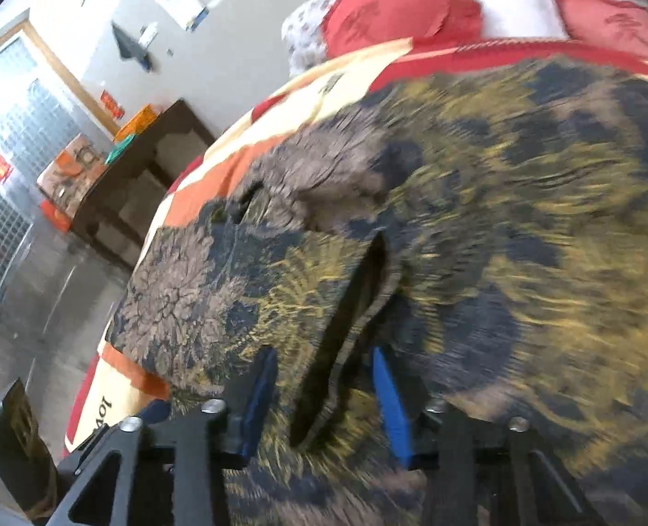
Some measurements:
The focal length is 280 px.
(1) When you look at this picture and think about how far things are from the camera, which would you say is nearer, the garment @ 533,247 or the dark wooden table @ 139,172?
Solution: The garment
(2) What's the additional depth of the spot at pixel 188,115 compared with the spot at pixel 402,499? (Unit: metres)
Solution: 1.390 m
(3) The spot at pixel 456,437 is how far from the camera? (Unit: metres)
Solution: 0.058 m
